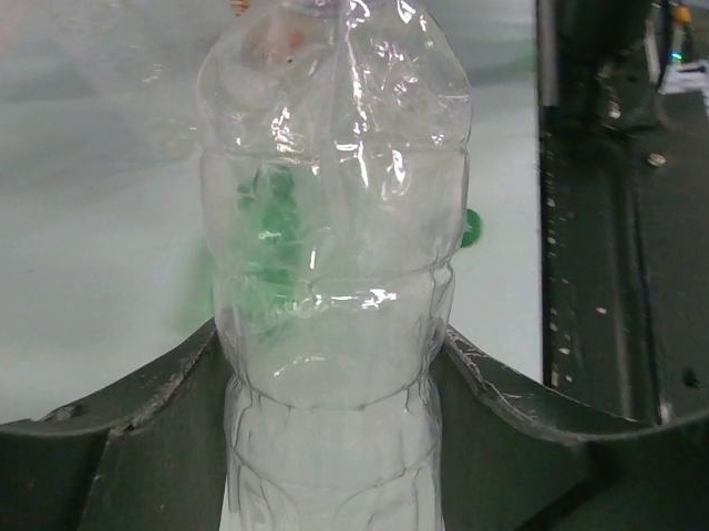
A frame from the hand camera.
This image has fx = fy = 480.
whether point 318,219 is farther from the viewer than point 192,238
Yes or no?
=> no
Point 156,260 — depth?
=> The depth of point 156,260 is 42.7 cm.
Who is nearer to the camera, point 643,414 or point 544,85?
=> Measured from the camera, the closer of point 643,414 and point 544,85 is point 643,414.
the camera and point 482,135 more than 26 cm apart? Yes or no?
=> yes
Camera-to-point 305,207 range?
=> The distance between the lens and point 305,207 is 9.2 cm.
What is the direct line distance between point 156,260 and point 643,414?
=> The distance of point 156,260 from point 643,414 is about 39.2 cm.
